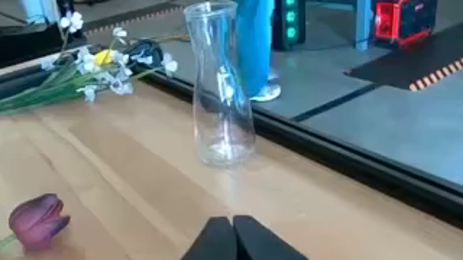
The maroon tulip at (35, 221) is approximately 0.044 meters in width.
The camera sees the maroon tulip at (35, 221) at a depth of 0.364 meters.
